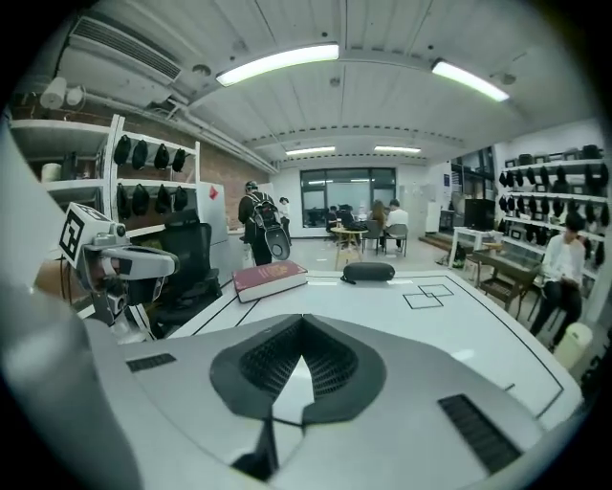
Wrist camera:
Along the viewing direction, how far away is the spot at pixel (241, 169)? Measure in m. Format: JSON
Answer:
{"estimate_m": 3.274}
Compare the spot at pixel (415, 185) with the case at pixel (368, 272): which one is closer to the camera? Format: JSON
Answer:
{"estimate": "case at pixel (368, 272)"}
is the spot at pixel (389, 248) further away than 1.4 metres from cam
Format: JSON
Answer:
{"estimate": true}
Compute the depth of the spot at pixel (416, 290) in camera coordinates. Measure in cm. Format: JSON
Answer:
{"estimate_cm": 36.2}
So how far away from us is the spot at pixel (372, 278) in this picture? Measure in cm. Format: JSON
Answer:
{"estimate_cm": 43.8}
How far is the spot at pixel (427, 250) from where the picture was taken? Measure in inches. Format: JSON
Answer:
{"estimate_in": 121.1}
